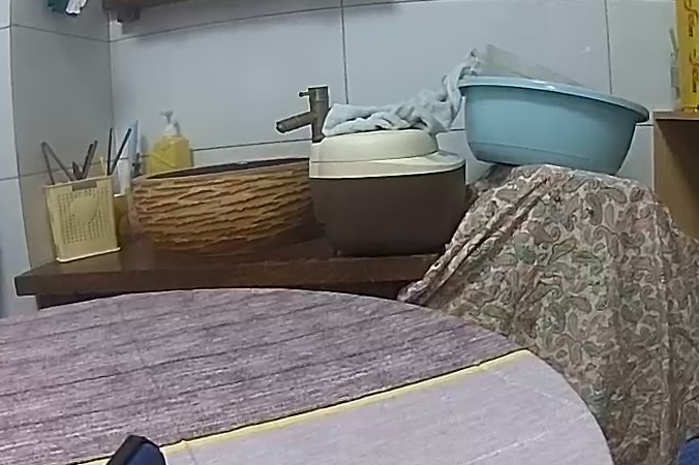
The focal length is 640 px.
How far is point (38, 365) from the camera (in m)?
0.557
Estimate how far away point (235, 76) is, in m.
1.406
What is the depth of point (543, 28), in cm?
137.2
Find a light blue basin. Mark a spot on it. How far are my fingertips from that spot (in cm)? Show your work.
Where the fingertips would meet: pixel (424, 434), depth ≈ 12.9 cm
Light blue basin: pixel (520, 120), depth ≈ 104.1 cm
Forward = object depth − fingertip depth = 104.1 − 12.9 = 91.2 cm
Right of the fingertips ≈ 16.8 cm
Down from the fingertips ≈ -27.0 cm
Distance = √(forward² + right² + down²) = √(91.2² + 16.8² + (-27.0)²) = 96.6 cm
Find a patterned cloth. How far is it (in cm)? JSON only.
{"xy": [572, 265], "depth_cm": 97.3}
